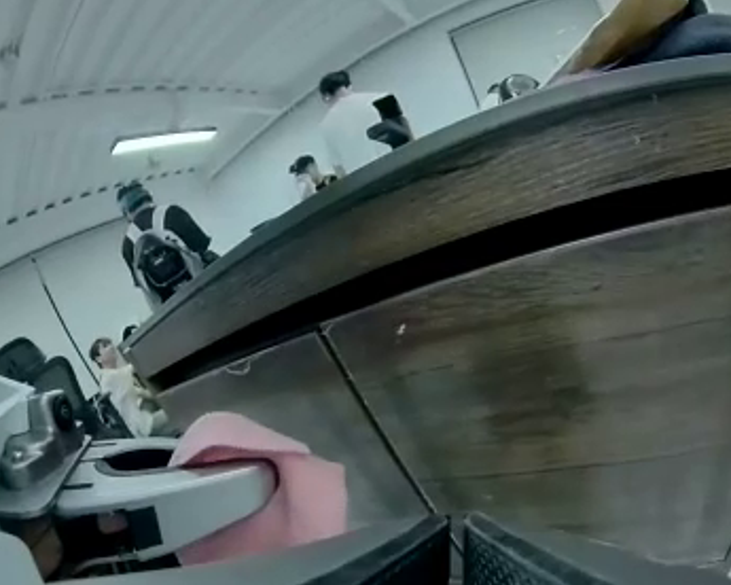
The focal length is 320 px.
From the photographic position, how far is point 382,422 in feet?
0.974

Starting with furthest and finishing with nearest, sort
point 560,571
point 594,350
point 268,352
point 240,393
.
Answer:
point 240,393
point 268,352
point 594,350
point 560,571

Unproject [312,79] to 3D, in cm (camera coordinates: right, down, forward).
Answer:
(-71.4, -249.7, 368.4)

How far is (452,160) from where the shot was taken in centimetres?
18.9

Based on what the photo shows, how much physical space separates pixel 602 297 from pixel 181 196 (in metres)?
5.329

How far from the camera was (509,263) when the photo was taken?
0.645ft

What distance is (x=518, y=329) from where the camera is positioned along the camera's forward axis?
0.207 m

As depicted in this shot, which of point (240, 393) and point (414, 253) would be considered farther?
point (240, 393)

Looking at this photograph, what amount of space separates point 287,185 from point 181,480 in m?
4.560

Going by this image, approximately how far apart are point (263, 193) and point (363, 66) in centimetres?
202.9

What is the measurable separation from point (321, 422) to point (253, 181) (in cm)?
476.9

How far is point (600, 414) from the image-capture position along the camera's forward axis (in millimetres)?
194

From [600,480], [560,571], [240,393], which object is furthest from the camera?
[240,393]

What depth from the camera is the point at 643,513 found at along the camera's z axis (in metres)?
0.196

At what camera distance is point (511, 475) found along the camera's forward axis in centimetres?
25.3

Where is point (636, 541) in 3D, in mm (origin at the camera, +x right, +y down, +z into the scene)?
(299, 281, 208)

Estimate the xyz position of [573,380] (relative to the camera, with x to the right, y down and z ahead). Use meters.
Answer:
(0.152, 0.062, 0.198)

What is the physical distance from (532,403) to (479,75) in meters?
3.888

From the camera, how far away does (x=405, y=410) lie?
27.9 centimetres

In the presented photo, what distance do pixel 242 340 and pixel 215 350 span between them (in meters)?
0.057

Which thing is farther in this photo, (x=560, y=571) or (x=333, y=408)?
(x=333, y=408)

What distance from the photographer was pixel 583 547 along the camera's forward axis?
0.050m
